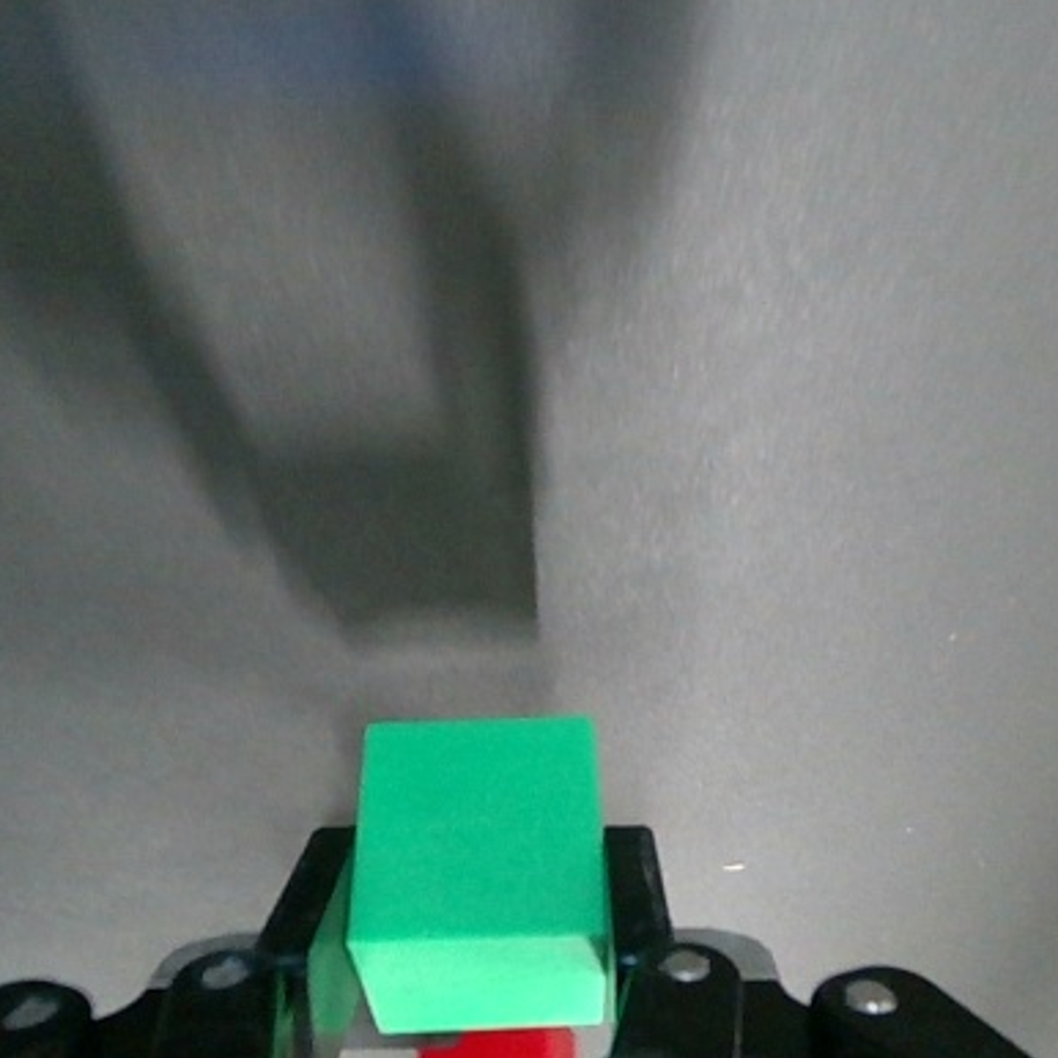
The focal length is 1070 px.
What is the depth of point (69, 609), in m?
0.19
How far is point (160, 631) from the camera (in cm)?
19.2
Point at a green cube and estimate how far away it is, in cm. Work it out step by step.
Location: (478, 911)
Endpoints: (478, 722), (478, 1029)
Size in pixels = 1029 - 722 = 307 px
Real size ~ 4.4 cm
Depth = focal length * real size / size in pixels = 1070 * 4.4 / 307 = 15.3 cm
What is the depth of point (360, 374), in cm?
15.7
